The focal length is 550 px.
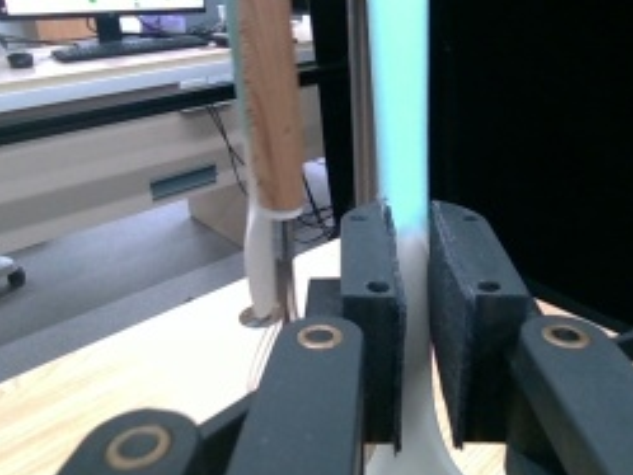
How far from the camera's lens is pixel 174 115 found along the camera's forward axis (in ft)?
5.04

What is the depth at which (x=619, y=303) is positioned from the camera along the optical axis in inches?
48.45

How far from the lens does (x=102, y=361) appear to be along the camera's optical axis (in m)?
0.57

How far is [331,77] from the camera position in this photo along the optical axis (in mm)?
1577

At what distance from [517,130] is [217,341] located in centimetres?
100.4

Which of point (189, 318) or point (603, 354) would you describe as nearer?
point (603, 354)

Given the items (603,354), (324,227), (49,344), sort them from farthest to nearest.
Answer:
1. (324,227)
2. (49,344)
3. (603,354)

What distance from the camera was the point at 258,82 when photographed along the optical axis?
0.18m

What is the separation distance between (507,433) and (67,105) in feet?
4.60

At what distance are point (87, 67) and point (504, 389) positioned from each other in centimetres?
156.8

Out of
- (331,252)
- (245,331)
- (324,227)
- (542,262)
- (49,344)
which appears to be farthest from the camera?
(324,227)

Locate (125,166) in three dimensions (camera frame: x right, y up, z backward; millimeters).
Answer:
(-512, 193, -1510)

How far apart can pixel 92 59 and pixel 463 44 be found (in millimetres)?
1001

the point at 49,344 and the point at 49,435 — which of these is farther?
the point at 49,344

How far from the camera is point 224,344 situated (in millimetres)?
586

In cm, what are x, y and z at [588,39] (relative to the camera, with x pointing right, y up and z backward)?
(57.3, 41.7, -110.7)

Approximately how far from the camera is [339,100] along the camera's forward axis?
1.60 metres

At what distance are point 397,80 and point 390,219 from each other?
0.02m

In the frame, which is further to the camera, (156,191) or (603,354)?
(156,191)

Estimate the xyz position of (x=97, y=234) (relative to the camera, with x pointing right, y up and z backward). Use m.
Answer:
(-0.834, 0.012, -2.159)

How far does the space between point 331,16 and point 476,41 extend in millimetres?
411

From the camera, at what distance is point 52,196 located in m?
1.43

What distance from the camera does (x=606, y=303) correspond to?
1.26m
